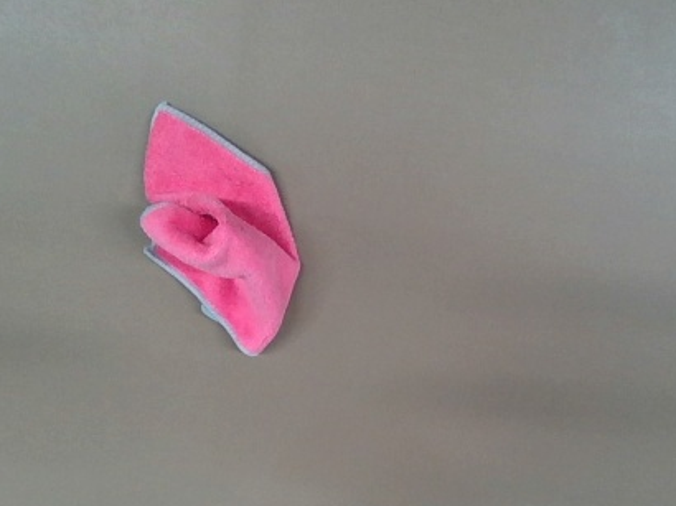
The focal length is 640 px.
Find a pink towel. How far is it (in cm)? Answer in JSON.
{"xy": [216, 229], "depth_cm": 45.4}
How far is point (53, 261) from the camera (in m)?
0.540
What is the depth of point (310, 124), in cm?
51.1
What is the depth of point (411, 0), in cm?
48.4
